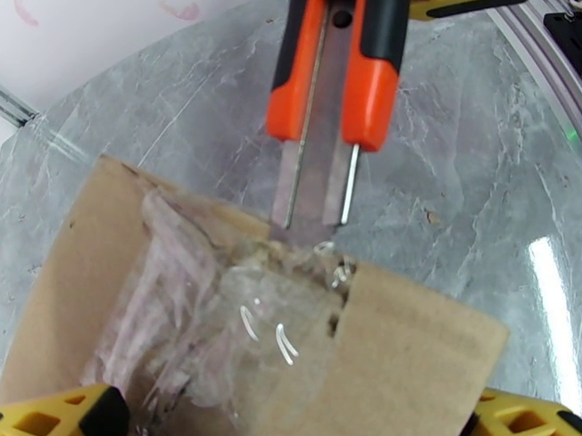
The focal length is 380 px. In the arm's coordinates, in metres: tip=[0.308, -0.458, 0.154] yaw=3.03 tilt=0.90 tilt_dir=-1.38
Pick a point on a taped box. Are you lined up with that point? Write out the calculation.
Taped box: pixel (291, 364)
Going straight down, the gripper lands at: (291, 409)
Gap right in the image ~ 0.007 m
Gap up in the image ~ 0.012 m
Image right, in the arm's axes = (cos(yaw), sin(yaw)) = (cos(3.03), sin(3.03)) = (-0.994, 0.111)
Image up, in the arm's axes = (-sin(yaw), cos(yaw)) = (-0.111, -0.994)
Move = gap right * image right + gap up * image up = 0.007 * (-0.994, 0.111) + 0.012 * (-0.111, -0.994) = (-0.008, -0.011) m
New position = tip + move = (0.308, -0.458) + (-0.008, -0.011) = (0.300, -0.469) m
Distance to move = sqrt((-0.008)**2 + (-0.011)**2) = 0.014 m
Lined up (within 0.02 m)? 0.014 < 0.02, so yes
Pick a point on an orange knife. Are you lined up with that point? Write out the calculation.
Orange knife: pixel (329, 79)
Going straight down, the gripper lands at: (291, 409)
Gap right in the image ~ 0.020 m
Gap up in the image ~ 0.078 m
Image right, in the arm's axes = (cos(yaw), sin(yaw)) = (cos(3.03), sin(3.03)) = (-0.994, 0.111)
Image up, in the arm's axes = (-sin(yaw), cos(yaw)) = (-0.111, -0.994)
Move = gap right * image right + gap up * image up = 0.020 * (-0.994, 0.111) + 0.078 * (-0.111, -0.994) = (-0.029, -0.075) m
New position = tip + move = (0.308, -0.458) + (-0.029, -0.075) = (0.279, -0.533) m
Distance to move = sqrt((-0.029)**2 + (-0.075)**2) = 0.080 m
Lined up (within 0.02 m)? 0.080 >= 0.02, so no
